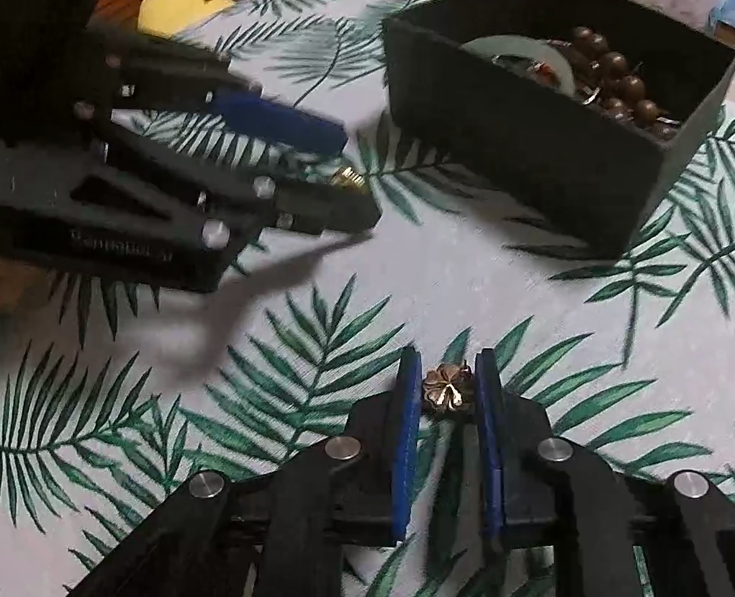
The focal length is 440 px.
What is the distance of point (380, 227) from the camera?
171 mm

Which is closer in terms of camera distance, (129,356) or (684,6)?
(129,356)

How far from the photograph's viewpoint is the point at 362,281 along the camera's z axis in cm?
15.8

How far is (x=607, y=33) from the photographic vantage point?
7.29 inches

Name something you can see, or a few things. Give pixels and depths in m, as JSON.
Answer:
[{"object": "flower-shaped gold stud", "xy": [447, 389], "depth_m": 0.129}]

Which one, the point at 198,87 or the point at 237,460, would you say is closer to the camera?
the point at 237,460

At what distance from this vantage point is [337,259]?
165 millimetres

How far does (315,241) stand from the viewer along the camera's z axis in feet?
0.560

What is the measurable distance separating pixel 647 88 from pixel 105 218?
251 millimetres

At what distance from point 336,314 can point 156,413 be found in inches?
2.93

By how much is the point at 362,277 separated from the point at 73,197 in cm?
10.1

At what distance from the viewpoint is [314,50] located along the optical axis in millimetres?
265

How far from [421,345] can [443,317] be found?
12 mm

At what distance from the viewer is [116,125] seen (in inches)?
4.13

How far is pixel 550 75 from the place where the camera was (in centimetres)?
18.3

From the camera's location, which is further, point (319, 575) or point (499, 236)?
point (499, 236)

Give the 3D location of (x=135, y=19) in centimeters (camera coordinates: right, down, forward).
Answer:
(-50.2, -53.1, 67.8)

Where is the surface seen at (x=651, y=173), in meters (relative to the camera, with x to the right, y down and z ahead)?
(0.083, -0.036, 0.108)
